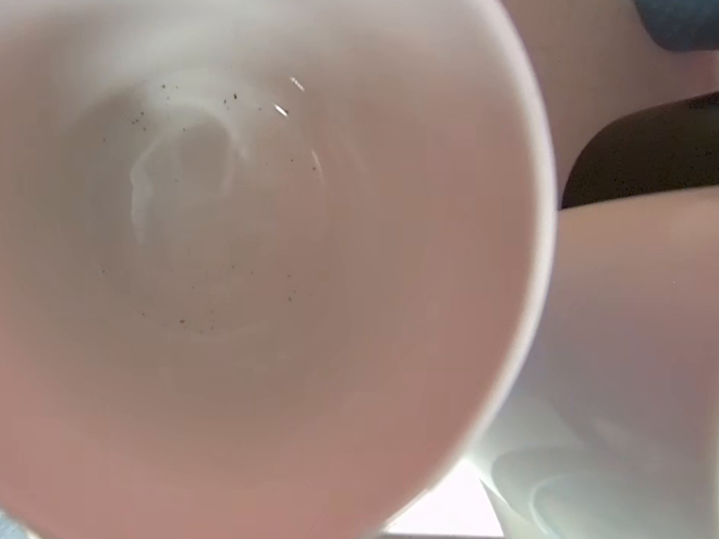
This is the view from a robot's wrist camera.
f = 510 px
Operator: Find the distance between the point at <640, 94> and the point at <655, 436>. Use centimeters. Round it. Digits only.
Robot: 16
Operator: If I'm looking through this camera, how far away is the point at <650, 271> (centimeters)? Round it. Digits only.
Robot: 10
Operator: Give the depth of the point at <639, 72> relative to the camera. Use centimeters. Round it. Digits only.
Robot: 22
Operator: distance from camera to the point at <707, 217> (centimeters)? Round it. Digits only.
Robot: 10
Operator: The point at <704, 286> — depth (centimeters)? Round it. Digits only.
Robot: 9
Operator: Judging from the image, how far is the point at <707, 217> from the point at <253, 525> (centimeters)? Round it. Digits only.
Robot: 9
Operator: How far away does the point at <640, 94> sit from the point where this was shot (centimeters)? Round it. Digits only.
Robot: 22
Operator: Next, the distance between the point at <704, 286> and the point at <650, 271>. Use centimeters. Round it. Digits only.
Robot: 1
